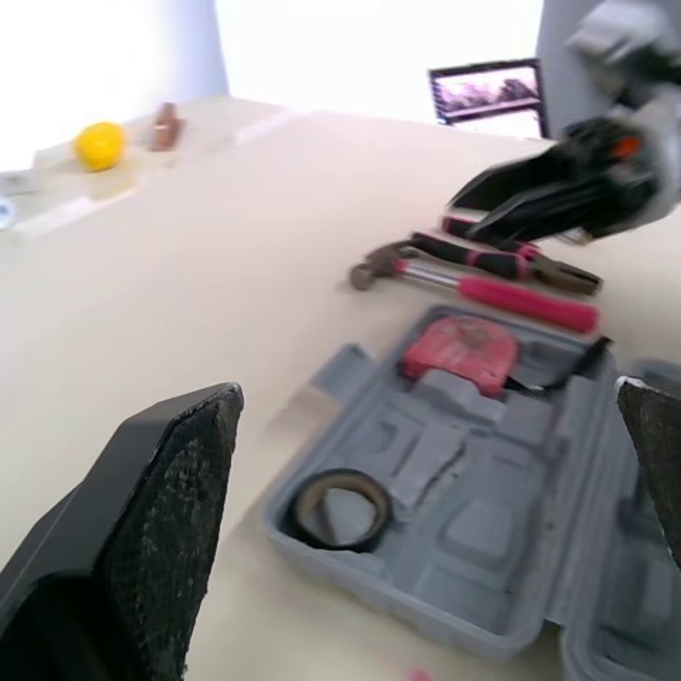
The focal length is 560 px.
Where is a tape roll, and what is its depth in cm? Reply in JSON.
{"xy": [317, 485], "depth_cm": 23.9}
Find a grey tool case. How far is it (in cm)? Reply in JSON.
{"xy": [525, 525], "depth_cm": 23.1}
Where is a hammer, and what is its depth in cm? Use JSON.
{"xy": [389, 261], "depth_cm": 43.4}
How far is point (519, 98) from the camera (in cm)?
104.0
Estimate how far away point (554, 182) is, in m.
0.323
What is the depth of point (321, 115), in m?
0.838
